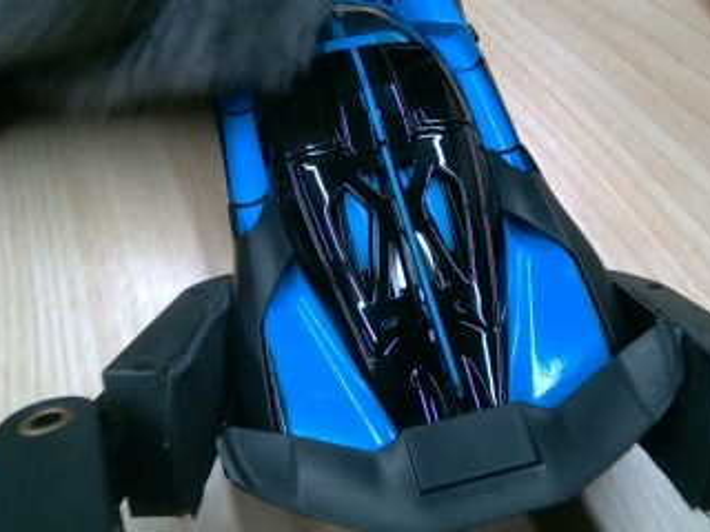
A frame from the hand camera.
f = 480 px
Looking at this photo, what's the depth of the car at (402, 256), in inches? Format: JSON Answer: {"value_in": 3.0}
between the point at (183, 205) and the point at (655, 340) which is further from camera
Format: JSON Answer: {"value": "point at (183, 205)"}
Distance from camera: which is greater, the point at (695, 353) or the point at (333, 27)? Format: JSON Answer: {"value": "point at (333, 27)"}
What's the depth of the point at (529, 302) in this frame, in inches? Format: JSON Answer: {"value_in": 2.9}
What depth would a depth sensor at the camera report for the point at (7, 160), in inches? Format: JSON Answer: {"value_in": 5.3}
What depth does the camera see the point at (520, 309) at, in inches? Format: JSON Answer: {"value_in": 2.9}
